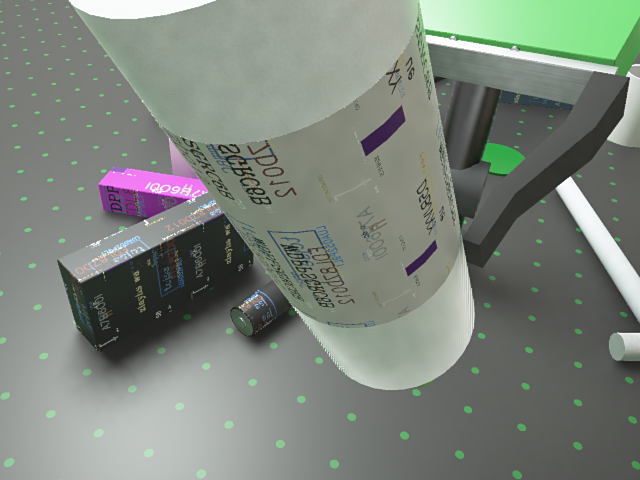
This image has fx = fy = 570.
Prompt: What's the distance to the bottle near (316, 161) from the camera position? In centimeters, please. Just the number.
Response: 15.8

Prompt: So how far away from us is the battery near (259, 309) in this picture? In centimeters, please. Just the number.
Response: 53.9

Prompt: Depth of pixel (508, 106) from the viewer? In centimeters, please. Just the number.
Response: 99.7

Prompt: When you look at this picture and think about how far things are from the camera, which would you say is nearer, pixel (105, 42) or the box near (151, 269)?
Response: pixel (105, 42)

